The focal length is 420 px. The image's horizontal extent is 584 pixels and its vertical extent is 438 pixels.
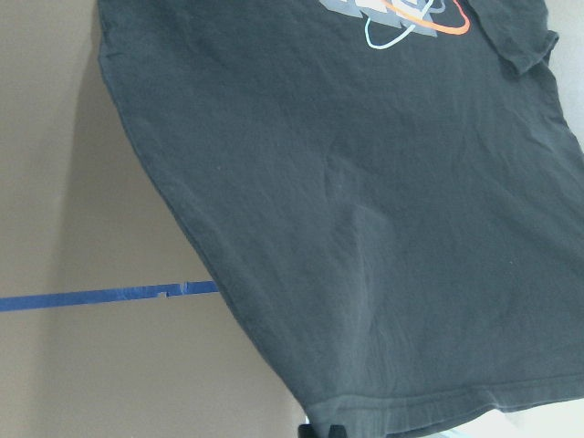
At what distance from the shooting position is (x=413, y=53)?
1.535 feet

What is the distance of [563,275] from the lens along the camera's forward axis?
454 millimetres

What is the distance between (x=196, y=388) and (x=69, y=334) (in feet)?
0.347

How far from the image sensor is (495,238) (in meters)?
0.439

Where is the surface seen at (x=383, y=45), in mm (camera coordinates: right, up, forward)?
(97, 188, 451)

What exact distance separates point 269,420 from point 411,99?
13.65 inches

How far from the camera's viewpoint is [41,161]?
319 mm

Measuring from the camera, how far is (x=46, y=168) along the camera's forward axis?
0.320 metres

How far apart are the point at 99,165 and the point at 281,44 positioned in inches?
7.81

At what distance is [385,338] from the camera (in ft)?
1.093

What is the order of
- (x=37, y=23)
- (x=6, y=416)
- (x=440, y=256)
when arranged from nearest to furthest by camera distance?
(x=6, y=416) → (x=37, y=23) → (x=440, y=256)

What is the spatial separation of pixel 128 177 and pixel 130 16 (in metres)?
0.133

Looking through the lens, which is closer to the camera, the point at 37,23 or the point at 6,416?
the point at 6,416

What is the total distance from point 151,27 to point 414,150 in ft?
0.894

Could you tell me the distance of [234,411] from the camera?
0.355 m

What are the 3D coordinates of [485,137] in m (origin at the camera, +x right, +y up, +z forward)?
(0.225, 0.098, 0.493)

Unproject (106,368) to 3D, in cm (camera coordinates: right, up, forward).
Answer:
(-14.1, -11.1, 32.0)

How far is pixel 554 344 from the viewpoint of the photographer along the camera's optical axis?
1.342 ft

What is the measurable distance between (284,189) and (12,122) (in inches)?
8.18

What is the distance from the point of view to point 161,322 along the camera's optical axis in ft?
1.114

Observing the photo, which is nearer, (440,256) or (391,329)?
(391,329)

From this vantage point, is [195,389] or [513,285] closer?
[195,389]

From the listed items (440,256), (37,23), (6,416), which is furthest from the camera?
(440,256)
